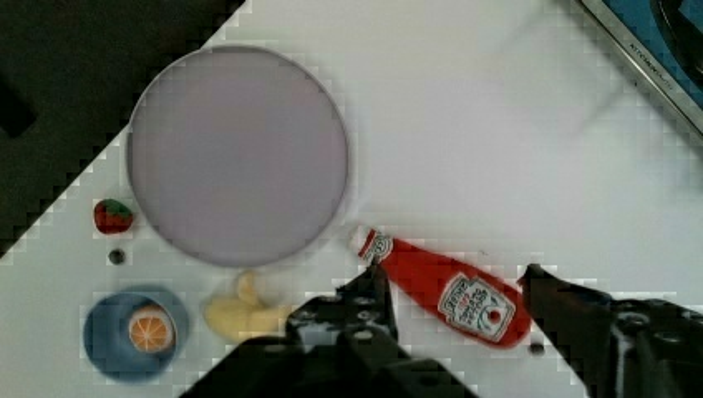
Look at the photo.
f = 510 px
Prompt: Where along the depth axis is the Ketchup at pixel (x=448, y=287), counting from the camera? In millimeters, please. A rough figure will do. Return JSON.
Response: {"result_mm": 561}

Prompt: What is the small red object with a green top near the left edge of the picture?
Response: A strawberry, apparently a toy

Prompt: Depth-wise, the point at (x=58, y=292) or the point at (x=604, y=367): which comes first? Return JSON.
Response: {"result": "point at (x=604, y=367)"}

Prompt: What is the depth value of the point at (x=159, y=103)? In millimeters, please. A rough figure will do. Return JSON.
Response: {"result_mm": 579}

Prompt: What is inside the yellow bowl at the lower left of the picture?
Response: The bowl is blue; it holds an orange piece.

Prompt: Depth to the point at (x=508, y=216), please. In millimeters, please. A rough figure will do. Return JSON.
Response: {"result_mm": 598}

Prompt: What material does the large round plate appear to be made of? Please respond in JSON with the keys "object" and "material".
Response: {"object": "large round plate", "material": "plastic"}

